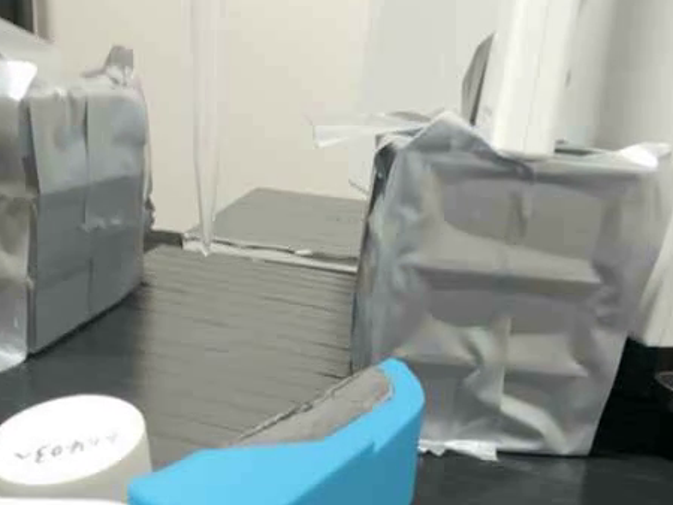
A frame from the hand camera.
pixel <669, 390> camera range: 0.246m
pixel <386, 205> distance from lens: 0.224m
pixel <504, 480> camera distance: 0.229m
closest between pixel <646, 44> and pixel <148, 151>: pixel <646, 44>
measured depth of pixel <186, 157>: 0.975m
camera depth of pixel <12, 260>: 0.267m
